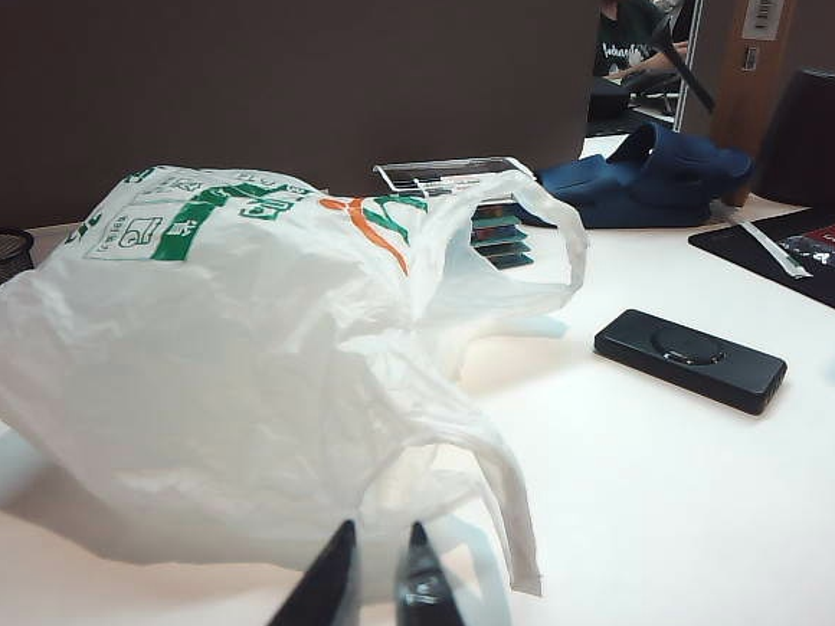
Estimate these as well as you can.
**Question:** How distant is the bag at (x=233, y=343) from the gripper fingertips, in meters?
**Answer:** around 0.277 m

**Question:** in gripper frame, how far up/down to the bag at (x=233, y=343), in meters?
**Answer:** down 0.118 m

